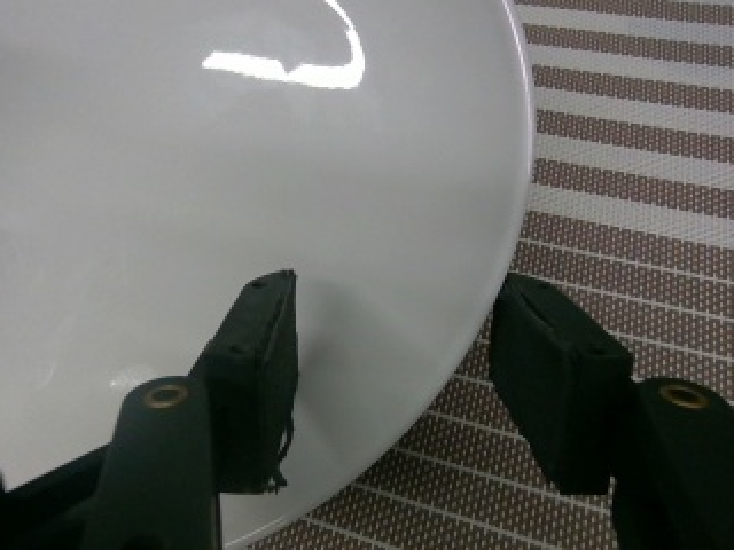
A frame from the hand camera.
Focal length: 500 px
Operator: Has the spot at (x=150, y=370) got more than 0.05 m of space between it and the camera?
Robot: yes
Operator: Estimate the distance between the camera and the spot at (x=180, y=134). A rough figure will do.
Robot: approx. 0.13 m
Operator: distance between the spot at (x=698, y=143) and the spot at (x=375, y=390)? A rough figure will do.
Robot: approx. 0.16 m
Operator: What's the range from the camera to the spot at (x=375, y=390)? A rough figure will do.
Robot: approx. 0.09 m
Operator: Tell me how far into the scene the spot at (x=51, y=383) sits, measured from the camera. A rough figure will do.
Robot: approx. 0.11 m
Operator: How far is it from the spot at (x=150, y=370) over to the spot at (x=292, y=244)? A rough figure will do.
Robot: approx. 0.04 m
Operator: does the spot at (x=292, y=244) exceed 0.08 m in distance from the camera
Robot: yes
Operator: Find the depth of the spot at (x=698, y=143). A rough figure will do.
Robot: approx. 0.18 m
